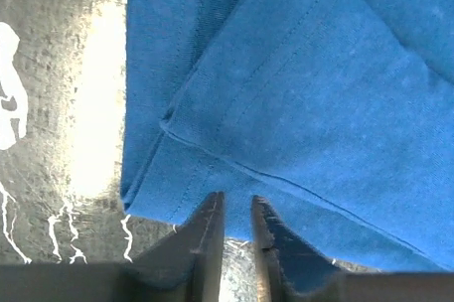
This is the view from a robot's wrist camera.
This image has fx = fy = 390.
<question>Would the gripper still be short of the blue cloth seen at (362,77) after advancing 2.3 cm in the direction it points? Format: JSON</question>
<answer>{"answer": true}</answer>
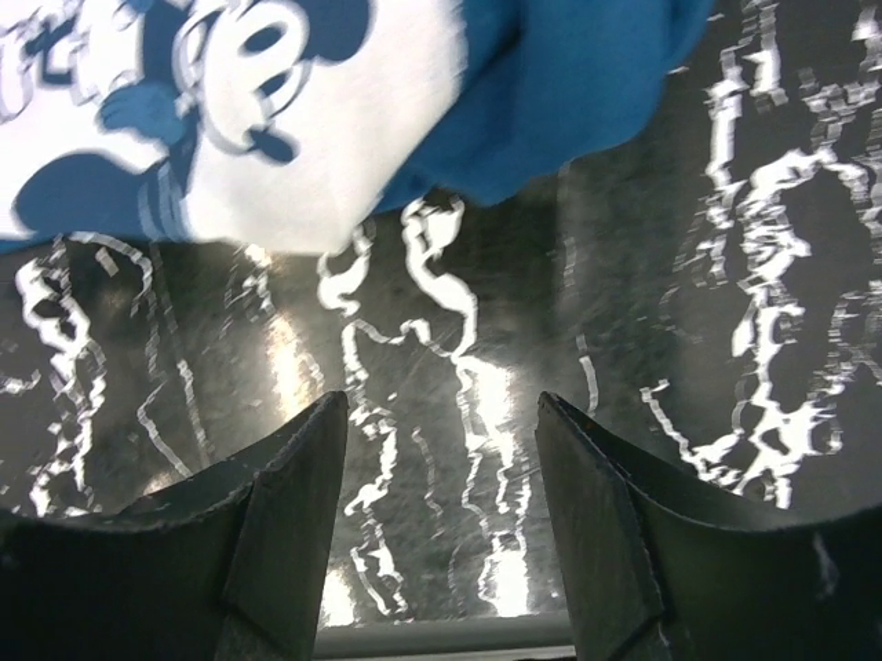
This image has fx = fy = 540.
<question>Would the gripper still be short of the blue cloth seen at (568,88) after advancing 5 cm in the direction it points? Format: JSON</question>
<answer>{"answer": true}</answer>
